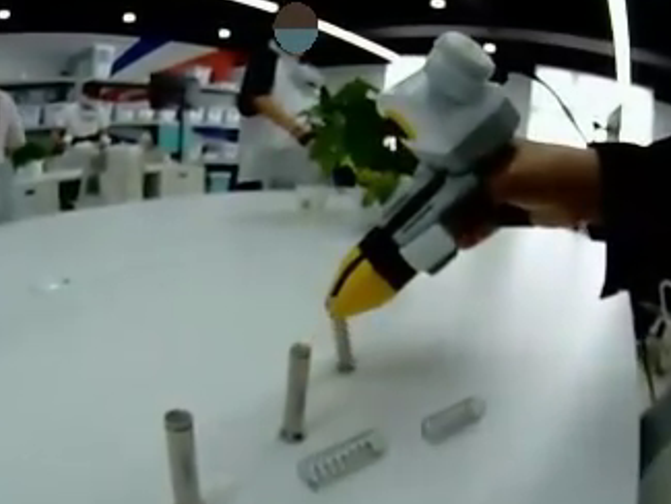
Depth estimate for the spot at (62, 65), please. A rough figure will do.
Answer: 144 in
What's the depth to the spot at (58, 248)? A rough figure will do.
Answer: 25 in
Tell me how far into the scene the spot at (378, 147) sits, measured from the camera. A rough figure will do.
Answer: 34 in
